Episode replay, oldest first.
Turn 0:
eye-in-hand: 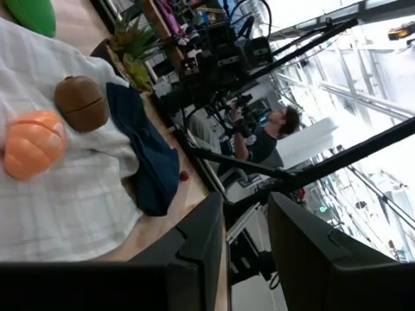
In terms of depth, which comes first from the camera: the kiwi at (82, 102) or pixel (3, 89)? Pixel (3, 89)
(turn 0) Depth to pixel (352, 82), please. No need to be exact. 4.3 m
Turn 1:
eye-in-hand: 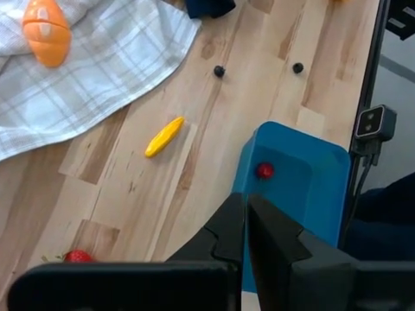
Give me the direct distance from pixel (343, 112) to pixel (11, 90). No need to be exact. 0.4 m
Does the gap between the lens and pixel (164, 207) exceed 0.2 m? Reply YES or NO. YES
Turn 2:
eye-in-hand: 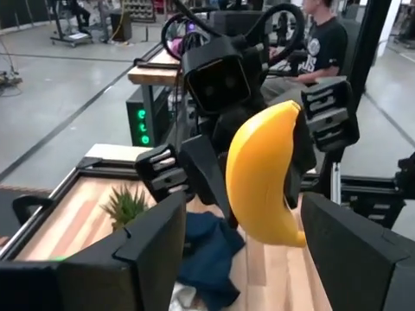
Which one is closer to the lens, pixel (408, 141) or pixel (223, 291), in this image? Pixel (223, 291)
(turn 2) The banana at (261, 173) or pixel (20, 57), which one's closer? The banana at (261, 173)
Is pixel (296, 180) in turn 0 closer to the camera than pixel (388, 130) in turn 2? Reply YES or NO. YES
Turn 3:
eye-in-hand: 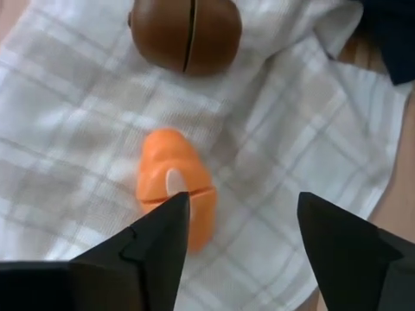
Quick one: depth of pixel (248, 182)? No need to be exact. 0.2 m
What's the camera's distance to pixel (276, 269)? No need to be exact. 0.2 m
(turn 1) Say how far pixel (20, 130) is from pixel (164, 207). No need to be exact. 0.2 m
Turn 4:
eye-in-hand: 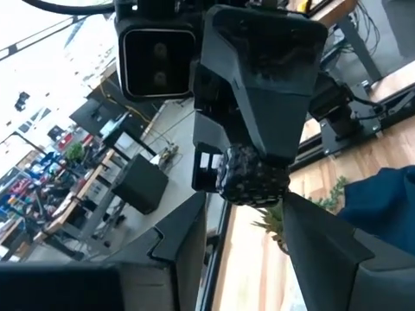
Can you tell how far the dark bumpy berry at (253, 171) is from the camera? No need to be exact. 0.1 m
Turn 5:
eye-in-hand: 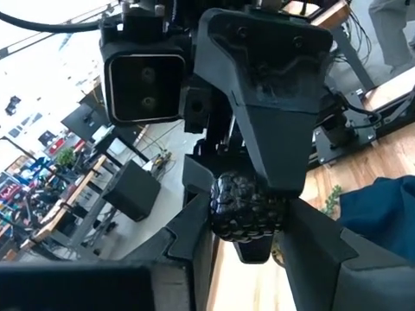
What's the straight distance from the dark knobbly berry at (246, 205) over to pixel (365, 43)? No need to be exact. 2.8 m
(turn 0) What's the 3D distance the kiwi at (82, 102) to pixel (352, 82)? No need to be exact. 4.7 m
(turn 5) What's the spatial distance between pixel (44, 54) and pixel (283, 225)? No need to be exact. 4.8 m
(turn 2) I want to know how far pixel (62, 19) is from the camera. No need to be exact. 6.3 m
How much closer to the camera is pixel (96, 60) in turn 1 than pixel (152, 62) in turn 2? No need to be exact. 1.6 m
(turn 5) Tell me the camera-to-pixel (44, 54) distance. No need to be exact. 4.0 m
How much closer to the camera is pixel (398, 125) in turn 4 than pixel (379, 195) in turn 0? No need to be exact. 3.6 m
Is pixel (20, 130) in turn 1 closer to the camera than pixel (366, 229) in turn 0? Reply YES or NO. YES
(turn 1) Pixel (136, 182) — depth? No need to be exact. 0.3 m
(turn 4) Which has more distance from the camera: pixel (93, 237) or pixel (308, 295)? Pixel (93, 237)
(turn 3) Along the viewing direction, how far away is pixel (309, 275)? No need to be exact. 0.2 m
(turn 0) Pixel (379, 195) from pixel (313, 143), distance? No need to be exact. 1.3 m
